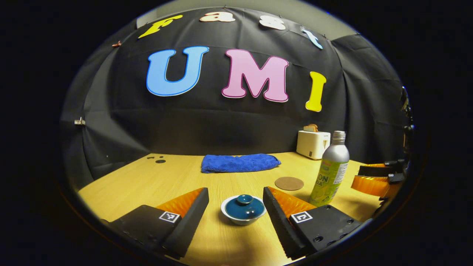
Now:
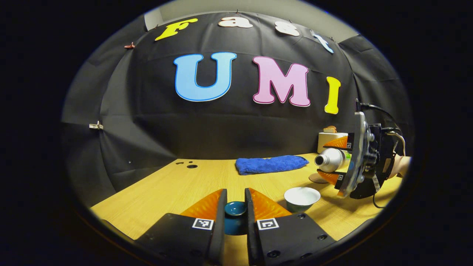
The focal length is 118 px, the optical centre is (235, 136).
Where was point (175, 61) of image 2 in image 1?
[149, 57]
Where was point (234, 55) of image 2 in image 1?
[206, 49]
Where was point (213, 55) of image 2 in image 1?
[185, 50]
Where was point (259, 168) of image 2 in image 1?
[222, 166]
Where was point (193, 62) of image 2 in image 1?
[166, 57]
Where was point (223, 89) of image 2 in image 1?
[190, 84]
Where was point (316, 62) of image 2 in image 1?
[300, 56]
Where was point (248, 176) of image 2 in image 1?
[209, 174]
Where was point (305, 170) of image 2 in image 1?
[275, 172]
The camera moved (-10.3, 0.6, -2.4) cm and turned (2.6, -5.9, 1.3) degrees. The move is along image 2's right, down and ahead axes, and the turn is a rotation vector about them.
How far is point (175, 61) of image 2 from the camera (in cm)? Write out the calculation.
Same point in image 1: (149, 57)
Lens distortion: too large to triangulate
Estimated depth ≈ 45.7 cm
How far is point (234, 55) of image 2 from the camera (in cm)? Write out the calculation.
Same point in image 1: (206, 49)
Lens distortion: too large to triangulate
Estimated depth ≈ 50.1 cm
